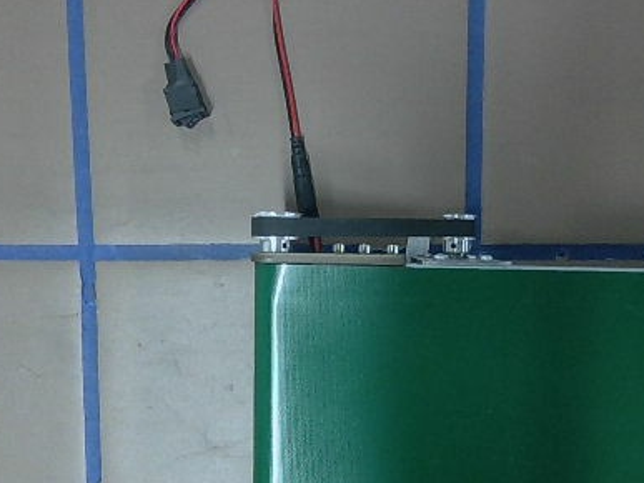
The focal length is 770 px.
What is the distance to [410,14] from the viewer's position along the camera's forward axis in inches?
18.48

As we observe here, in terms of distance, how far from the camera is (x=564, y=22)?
0.466m

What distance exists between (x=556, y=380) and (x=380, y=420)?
95 millimetres

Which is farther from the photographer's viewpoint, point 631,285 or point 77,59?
point 77,59

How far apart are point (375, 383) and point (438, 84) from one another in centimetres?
18.6

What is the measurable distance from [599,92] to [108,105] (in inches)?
11.61

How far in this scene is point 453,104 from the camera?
18.50 inches

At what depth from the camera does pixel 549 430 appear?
0.401 m

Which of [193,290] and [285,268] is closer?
[285,268]

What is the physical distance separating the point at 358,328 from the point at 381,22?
0.619 ft

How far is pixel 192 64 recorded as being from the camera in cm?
47.6

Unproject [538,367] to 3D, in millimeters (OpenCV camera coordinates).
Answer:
(113, 66, 400)

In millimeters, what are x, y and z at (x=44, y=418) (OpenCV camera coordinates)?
(-177, 113, 487)

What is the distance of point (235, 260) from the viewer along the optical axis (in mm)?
478

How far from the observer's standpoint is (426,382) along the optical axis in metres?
0.403

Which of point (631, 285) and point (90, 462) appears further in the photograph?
point (90, 462)

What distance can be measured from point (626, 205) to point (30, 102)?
36.7cm

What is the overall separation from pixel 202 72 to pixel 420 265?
183 millimetres

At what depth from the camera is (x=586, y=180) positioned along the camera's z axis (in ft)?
1.536

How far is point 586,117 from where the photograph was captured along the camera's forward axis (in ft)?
1.532

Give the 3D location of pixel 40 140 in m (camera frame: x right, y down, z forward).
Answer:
(-0.172, -0.061, 0.481)
